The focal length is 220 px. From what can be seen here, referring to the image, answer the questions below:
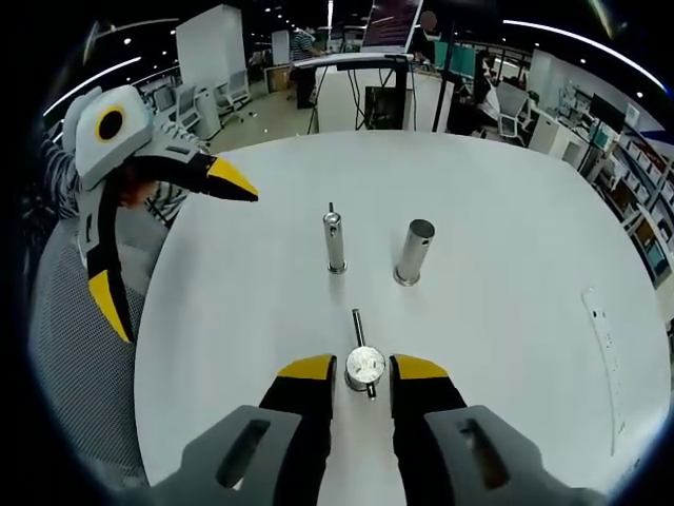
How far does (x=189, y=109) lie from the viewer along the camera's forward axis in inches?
66.04

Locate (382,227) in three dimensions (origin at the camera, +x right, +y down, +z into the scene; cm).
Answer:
(3.6, -3.4, 24.6)

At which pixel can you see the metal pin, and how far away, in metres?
(364, 365), 0.104 metres

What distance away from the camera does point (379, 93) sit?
183.3cm

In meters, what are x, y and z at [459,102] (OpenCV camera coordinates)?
(1.019, -1.447, 1.524)

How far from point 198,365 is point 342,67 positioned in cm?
68.3

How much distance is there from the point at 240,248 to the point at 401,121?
68.2 centimetres

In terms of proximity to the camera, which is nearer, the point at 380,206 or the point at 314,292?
the point at 314,292

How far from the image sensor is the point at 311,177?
30.8cm

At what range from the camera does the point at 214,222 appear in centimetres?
25.6

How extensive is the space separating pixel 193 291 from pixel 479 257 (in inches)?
12.48

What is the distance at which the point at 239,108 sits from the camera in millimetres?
3095

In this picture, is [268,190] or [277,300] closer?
[277,300]

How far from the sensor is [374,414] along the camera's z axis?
135mm

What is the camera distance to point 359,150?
0.36 meters

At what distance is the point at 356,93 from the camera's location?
1429 mm

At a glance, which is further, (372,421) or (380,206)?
(380,206)

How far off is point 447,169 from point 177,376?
1.511 feet
